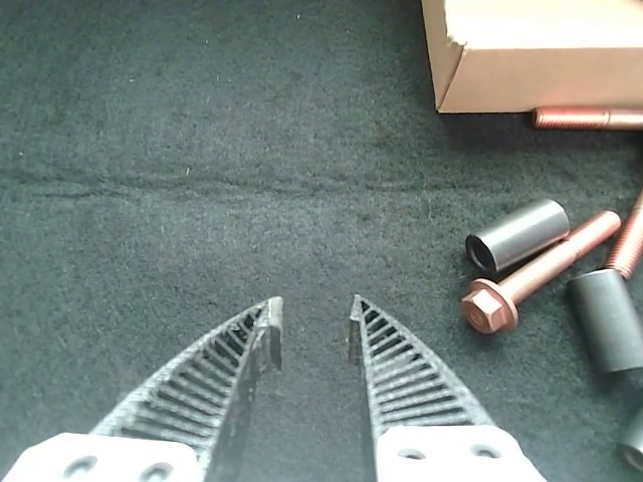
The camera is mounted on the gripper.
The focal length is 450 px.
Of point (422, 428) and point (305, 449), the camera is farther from point (305, 449).
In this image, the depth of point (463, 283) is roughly 16 centimetres.
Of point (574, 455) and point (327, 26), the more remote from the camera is point (327, 26).
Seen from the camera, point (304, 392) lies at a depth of 15 centimetres.
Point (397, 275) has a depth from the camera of 17 centimetres.
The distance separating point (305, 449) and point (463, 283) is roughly 8 centimetres.
